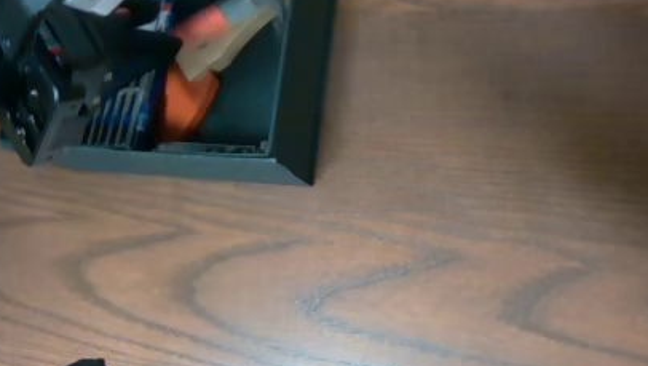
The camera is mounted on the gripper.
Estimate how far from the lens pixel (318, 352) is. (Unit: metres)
0.345 metres or so.
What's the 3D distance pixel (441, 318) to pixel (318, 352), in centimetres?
I get 8.6 centimetres.
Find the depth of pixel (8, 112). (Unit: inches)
Looks like 10.1 inches.
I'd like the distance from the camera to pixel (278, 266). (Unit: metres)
Around 0.366 metres.
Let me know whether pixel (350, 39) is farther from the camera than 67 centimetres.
No.
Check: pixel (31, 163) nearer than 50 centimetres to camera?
Yes.
